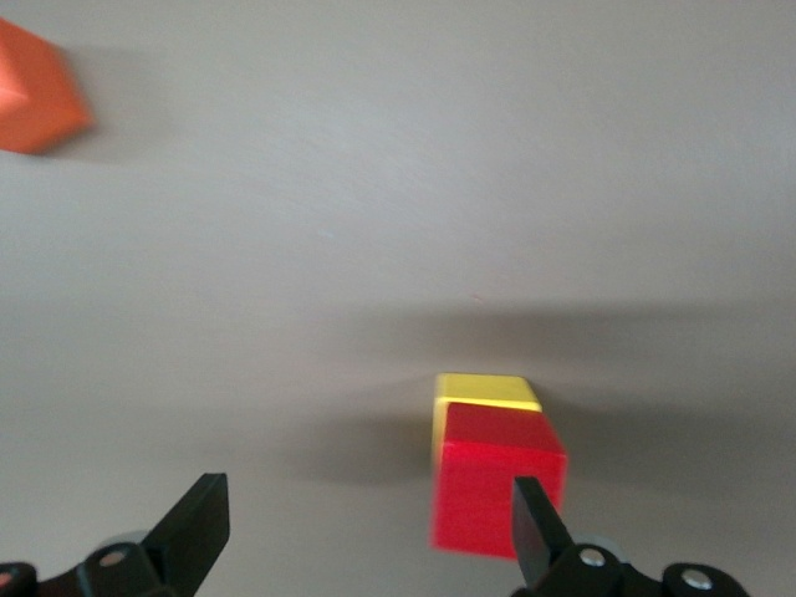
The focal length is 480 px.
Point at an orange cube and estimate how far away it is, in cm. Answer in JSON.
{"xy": [37, 87], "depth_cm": 24.8}
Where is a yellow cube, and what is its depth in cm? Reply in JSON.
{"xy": [488, 392], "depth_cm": 25.1}
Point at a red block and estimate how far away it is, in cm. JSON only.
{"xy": [498, 478], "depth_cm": 19.5}
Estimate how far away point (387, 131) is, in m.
0.27
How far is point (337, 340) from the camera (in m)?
0.29
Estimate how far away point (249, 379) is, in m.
0.30
